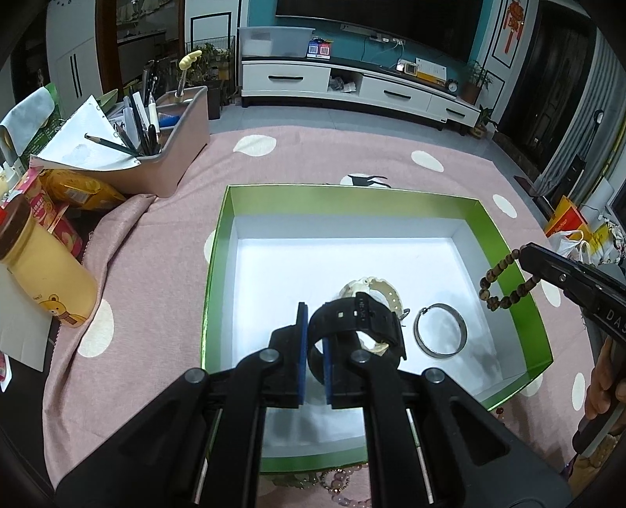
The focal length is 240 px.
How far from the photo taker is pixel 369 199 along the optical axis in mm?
220

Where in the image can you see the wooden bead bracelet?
(502, 279)

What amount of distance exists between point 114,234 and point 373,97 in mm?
1841

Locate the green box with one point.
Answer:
[218,242]

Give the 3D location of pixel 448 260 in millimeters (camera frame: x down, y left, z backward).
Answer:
(15, -169, -266)

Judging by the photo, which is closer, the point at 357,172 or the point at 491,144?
the point at 357,172

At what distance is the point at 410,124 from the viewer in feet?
5.532

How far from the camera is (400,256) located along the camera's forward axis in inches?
10.22

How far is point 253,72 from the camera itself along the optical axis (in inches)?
49.85

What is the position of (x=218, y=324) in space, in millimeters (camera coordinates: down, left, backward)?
(52, 63, -147)

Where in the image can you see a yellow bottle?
(42,274)

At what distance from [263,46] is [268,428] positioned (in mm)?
1803

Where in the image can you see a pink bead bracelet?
[340, 482]

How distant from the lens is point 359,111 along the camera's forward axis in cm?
164.5

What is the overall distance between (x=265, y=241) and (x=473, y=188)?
1.351ft

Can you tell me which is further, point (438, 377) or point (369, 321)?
point (369, 321)

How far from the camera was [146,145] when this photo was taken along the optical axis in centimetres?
23.9

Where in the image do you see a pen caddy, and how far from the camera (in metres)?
[172, 156], 0.258 metres

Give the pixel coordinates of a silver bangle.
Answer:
(441, 330)

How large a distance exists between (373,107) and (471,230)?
1.753 metres

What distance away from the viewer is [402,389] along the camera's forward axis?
0.061 metres

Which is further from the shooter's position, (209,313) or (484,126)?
(484,126)

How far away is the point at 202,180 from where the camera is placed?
302mm
